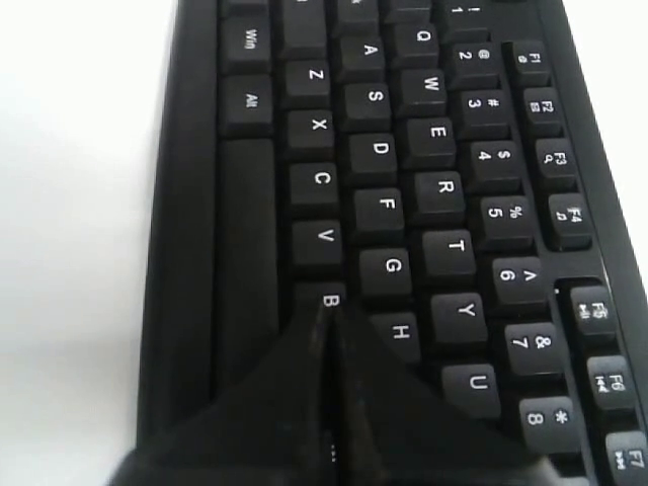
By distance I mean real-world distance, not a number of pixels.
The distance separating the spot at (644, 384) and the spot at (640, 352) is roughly 0.008 m.
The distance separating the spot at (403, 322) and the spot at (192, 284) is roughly 0.060 m.
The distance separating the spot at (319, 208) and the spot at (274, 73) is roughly 0.051 m.
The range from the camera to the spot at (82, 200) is 0.162 m.
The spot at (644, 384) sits 0.136 m from the camera.
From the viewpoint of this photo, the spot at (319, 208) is 0.149 m away.
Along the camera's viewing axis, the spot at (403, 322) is 0.137 m out.
